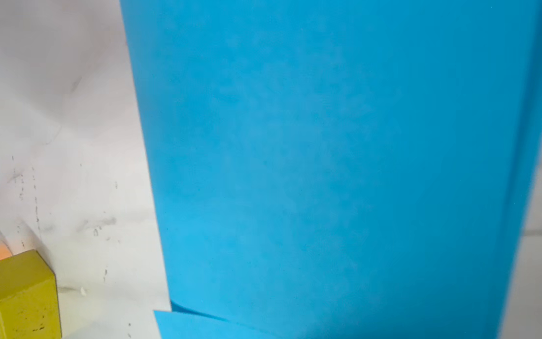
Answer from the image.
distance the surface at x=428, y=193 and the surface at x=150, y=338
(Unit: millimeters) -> 137
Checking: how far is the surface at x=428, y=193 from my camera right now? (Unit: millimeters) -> 59
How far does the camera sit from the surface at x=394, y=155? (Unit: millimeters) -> 61
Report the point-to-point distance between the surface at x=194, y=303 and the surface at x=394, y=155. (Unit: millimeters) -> 88
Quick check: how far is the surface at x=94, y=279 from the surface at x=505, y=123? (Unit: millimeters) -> 183
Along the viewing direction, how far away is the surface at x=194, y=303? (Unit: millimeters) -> 116
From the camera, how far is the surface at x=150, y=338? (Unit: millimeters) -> 145
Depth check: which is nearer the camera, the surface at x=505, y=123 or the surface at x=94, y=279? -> surface at x=505, y=123
